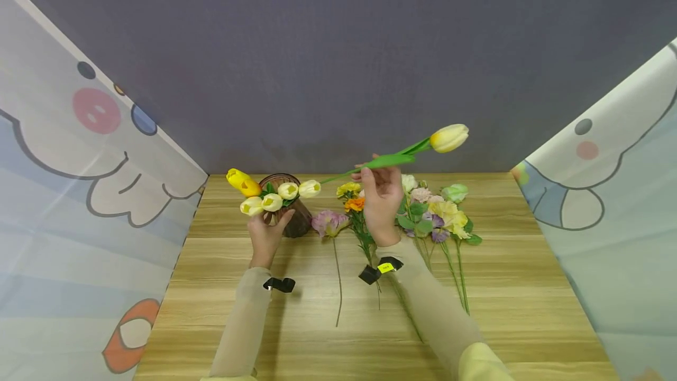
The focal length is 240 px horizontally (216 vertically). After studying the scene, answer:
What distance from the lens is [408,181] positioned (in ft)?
2.20

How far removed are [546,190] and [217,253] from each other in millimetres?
926

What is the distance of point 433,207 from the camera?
65.9cm

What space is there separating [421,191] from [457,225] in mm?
139

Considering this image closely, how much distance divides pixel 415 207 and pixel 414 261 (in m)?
0.30

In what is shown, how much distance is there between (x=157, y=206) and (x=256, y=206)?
353 millimetres

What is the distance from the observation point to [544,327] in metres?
0.54

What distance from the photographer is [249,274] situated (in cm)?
46.4

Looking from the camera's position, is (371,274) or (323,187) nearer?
(371,274)

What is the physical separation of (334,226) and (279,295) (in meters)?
0.23

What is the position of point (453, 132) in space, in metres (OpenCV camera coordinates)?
(0.137, -0.078, 0.291)

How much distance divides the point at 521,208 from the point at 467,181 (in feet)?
0.55

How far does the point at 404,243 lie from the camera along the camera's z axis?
384 millimetres

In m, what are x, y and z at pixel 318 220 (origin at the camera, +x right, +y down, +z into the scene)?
(-0.060, 0.092, 0.651)

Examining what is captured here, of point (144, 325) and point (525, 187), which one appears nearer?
point (144, 325)

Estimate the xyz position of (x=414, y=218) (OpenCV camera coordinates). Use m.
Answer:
(0.200, 0.084, 0.647)

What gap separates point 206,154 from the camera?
66.4cm

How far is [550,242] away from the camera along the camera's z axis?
0.64 meters

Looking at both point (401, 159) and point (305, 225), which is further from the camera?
point (305, 225)

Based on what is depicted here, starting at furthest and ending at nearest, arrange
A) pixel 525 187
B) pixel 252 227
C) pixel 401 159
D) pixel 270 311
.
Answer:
1. pixel 525 187
2. pixel 270 311
3. pixel 252 227
4. pixel 401 159

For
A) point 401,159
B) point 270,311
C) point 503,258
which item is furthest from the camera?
point 503,258

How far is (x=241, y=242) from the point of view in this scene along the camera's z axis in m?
0.69

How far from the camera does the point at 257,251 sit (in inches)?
19.55
